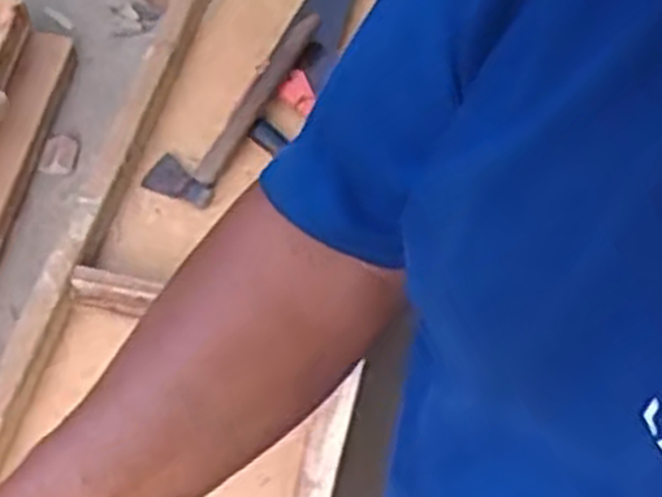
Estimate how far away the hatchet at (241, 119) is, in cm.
133.1
